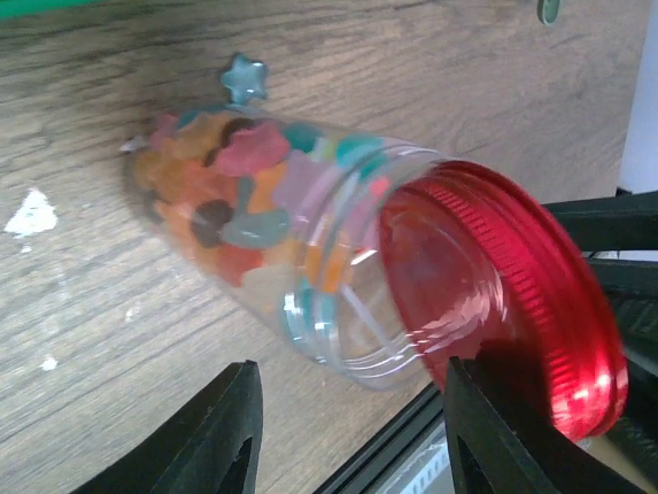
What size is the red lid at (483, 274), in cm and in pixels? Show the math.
Actual span ~ 5.8 cm
Opposite edges: (426, 175), (577, 438)
Span in the image = sqrt((577 - 426)**2 + (438 - 175)**2) = 303 px
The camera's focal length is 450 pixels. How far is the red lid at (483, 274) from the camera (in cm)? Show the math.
Distance = focal length * actual span / span in the image = 450 * 5.8 / 303 = 8.6 cm
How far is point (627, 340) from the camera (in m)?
0.11
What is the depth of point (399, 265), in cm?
10.3
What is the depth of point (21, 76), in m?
0.14
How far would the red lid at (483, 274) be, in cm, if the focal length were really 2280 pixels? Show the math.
Distance = focal length * actual span / span in the image = 2280 * 5.8 / 303 = 43.6 cm
